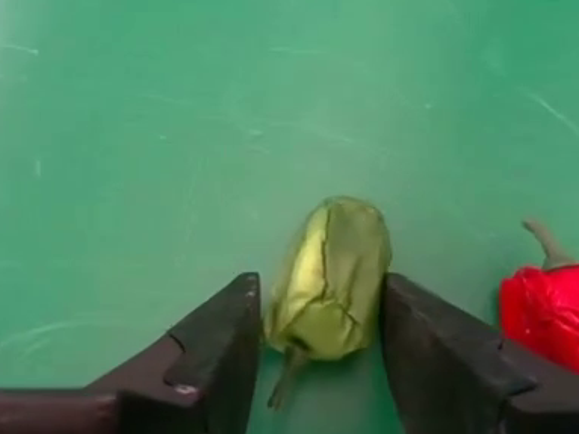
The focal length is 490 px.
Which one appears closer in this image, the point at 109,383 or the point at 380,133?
the point at 109,383

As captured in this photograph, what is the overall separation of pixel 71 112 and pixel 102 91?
11mm

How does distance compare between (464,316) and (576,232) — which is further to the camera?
(576,232)

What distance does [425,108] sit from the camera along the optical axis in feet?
0.48

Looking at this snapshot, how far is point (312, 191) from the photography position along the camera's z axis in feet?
0.43

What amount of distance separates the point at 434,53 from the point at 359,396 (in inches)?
4.19

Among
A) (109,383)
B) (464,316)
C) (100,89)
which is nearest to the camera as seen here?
(109,383)

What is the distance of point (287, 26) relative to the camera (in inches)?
6.34

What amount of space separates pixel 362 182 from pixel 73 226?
0.08 metres

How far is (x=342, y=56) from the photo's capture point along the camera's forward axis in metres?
0.15

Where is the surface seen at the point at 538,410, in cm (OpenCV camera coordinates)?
(2.7, 2.1, 5.4)

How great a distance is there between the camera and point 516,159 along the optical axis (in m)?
0.14

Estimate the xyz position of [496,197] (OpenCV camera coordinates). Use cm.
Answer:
(5.5, -0.5, 13.1)

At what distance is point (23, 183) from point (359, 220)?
0.09 meters

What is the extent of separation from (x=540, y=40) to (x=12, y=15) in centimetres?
17.6

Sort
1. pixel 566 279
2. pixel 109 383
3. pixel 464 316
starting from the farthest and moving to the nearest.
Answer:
pixel 566 279
pixel 464 316
pixel 109 383

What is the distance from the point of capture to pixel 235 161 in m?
0.14

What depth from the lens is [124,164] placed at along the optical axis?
13.7 cm

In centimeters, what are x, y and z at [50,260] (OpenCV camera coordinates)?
(-6.2, 1.1, 12.4)

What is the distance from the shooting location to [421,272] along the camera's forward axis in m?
0.12

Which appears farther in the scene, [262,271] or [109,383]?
[262,271]

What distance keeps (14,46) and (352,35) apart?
112 millimetres

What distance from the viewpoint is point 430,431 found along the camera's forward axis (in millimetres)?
80
